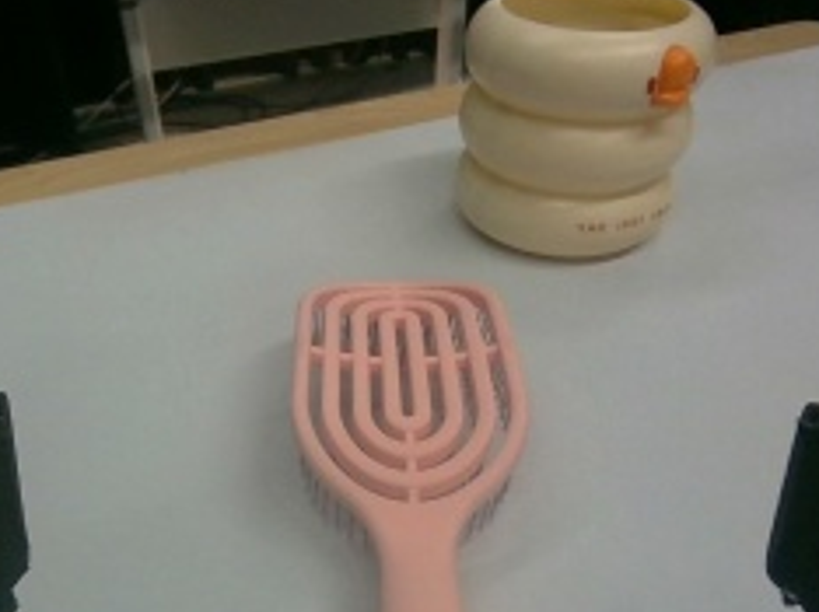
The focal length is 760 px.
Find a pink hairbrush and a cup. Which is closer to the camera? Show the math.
Pink hairbrush: pixel (411, 396), depth ≈ 24.5 cm
Cup: pixel (589, 50), depth ≈ 29.2 cm
Depths: 24.5 < 29.2
Answer: pink hairbrush
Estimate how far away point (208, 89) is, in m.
1.991
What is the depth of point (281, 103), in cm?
202.2
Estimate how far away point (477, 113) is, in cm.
33.6
